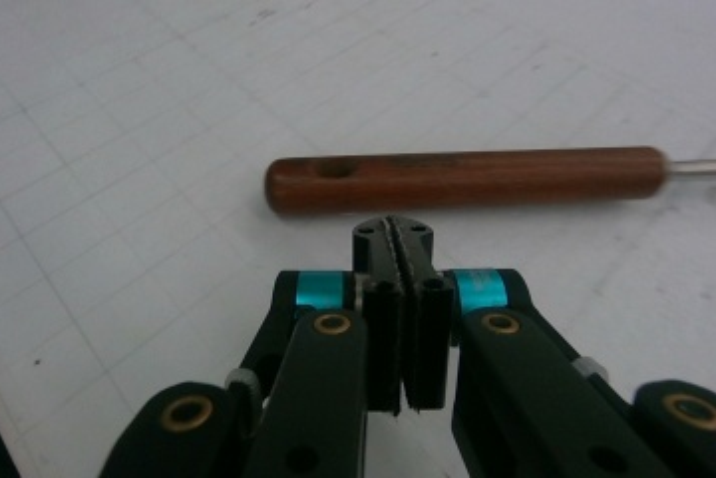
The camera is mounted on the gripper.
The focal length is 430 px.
**Tell me the width of the handle in the real world.
[1] 0.7 inches [2] 1.4 inches**
1

**Quick question, how long is the handle?
[1] 5.0 inches [2] 9.0 inches**
1

**distance from camera to the handle?
[1] 5.5 inches [2] 12.5 inches [3] 8.3 inches**
1

